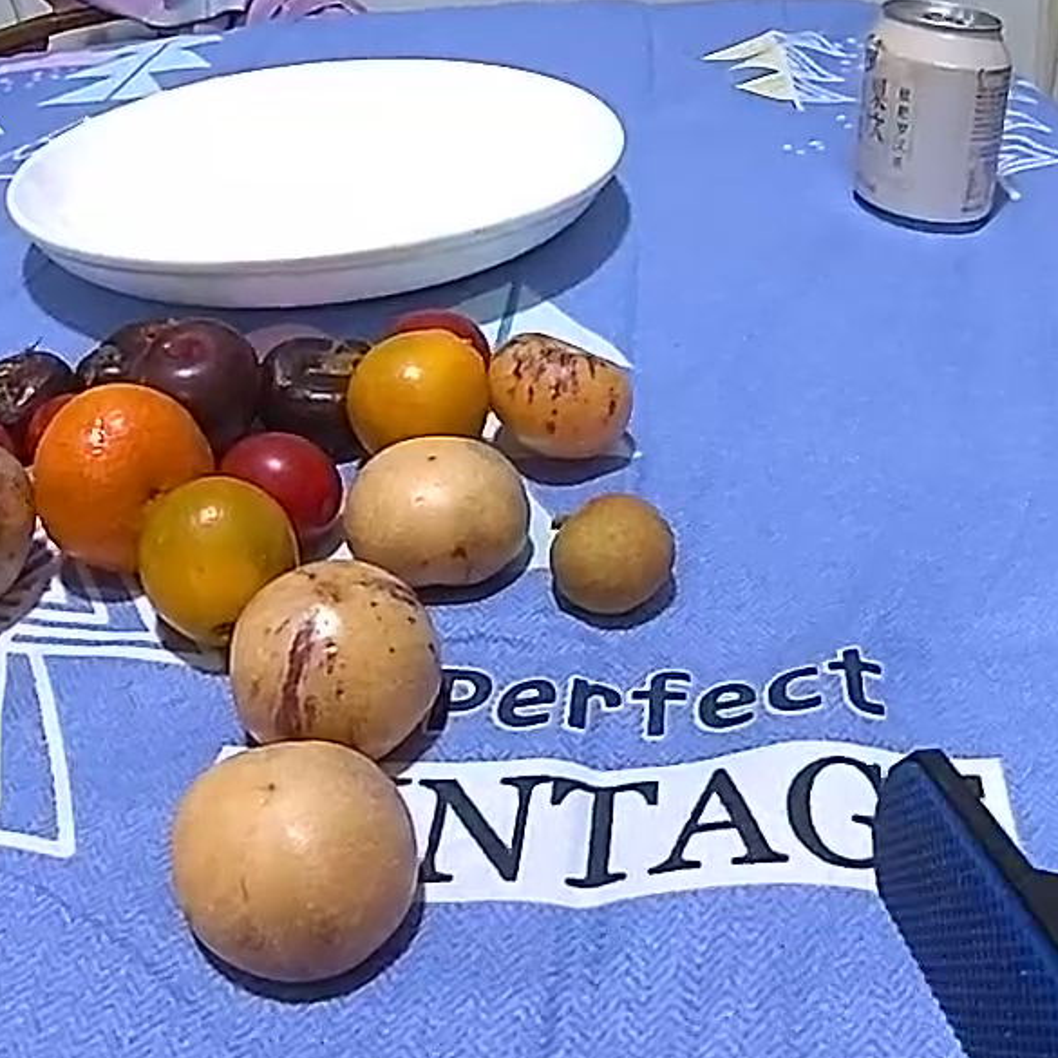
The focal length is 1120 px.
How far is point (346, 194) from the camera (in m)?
0.474
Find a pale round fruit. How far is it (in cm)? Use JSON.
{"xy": [290, 840], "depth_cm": 17.6}
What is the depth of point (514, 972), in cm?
18.1
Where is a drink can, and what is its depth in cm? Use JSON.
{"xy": [932, 113], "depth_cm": 41.0}
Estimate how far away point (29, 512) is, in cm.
26.9
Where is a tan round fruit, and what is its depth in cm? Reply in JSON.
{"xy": [339, 659], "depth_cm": 21.3}
